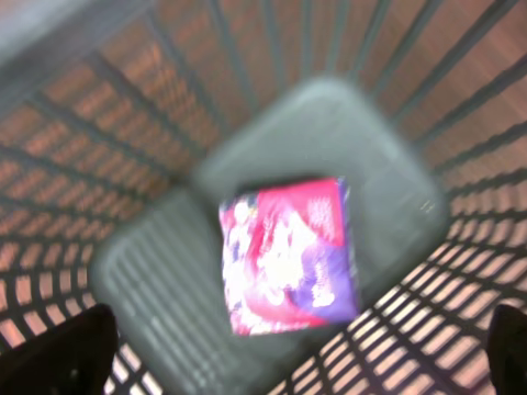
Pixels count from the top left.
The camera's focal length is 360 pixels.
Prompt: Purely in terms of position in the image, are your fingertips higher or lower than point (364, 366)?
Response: higher

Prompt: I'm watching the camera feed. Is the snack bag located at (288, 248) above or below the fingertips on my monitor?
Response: above

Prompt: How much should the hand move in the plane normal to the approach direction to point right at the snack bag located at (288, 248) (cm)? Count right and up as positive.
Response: (-0.7, -12.2)

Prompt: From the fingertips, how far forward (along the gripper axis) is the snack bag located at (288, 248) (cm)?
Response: 21.7

